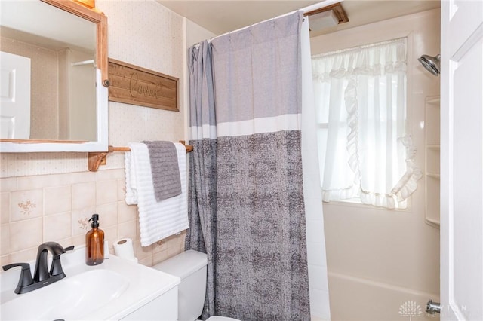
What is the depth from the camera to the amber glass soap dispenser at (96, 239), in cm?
121.4
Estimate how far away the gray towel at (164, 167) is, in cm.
148.3
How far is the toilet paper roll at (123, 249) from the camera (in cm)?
135.4
